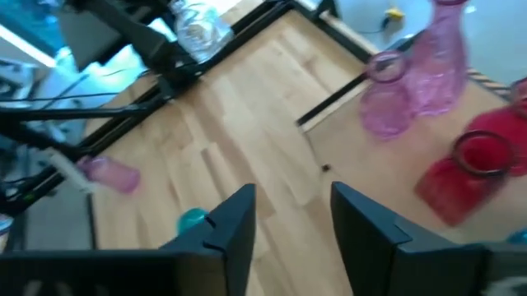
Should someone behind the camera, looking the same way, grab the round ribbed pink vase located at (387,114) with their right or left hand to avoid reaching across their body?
right
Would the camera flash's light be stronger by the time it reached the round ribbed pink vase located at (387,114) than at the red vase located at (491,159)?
no
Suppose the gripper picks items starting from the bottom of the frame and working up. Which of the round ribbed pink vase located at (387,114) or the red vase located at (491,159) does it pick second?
the round ribbed pink vase
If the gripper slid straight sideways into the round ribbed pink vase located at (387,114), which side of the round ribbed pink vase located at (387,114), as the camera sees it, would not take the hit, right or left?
right
